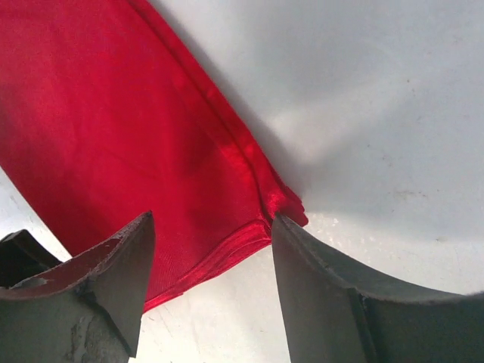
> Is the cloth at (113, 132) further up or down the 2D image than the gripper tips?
Up.
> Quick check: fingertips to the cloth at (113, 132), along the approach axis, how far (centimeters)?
6.9
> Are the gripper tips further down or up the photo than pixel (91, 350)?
Up.
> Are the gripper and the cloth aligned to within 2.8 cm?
No.
